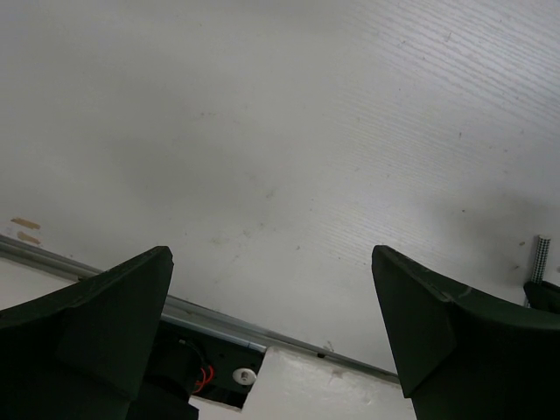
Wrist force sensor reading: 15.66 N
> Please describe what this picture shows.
Two dark gripper fingers are seen above a pale, lightly marked surface, with a metal strip running along its edge and an opening below containing red wires.
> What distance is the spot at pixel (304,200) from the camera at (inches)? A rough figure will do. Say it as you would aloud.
Thirteen inches
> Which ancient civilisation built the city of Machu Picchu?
Machu Picchu was built by the Inca civilisation.
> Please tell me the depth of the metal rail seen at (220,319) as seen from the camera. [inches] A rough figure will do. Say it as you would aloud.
Sixteen inches
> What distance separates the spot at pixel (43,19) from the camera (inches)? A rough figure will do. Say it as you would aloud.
Eleven inches
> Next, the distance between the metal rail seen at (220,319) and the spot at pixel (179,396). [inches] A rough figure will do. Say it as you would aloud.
Four inches
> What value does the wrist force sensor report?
15.66 N.
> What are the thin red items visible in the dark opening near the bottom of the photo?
Red wires.
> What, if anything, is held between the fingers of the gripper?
Nothing.
